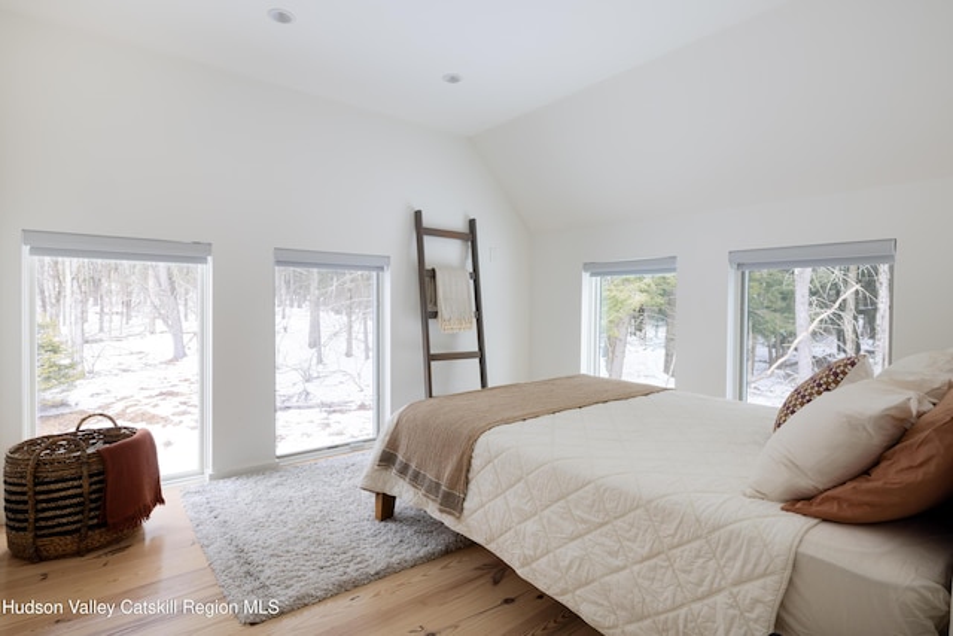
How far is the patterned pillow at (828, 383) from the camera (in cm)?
175.2
